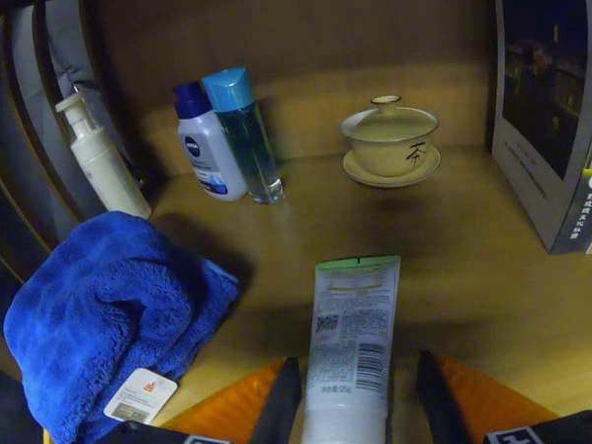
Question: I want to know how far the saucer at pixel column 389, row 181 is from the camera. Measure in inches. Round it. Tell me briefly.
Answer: 11 inches, roughly.

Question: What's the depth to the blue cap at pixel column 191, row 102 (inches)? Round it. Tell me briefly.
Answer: It's about 10 inches away.

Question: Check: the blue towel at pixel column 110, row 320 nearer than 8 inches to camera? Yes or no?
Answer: Yes.

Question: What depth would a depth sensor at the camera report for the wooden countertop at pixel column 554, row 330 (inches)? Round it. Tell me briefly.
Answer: About 5 inches from the camera.

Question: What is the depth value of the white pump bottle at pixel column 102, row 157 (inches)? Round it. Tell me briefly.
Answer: I'd estimate 11 inches.

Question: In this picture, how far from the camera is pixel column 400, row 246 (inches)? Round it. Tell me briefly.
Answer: That's 9 inches.

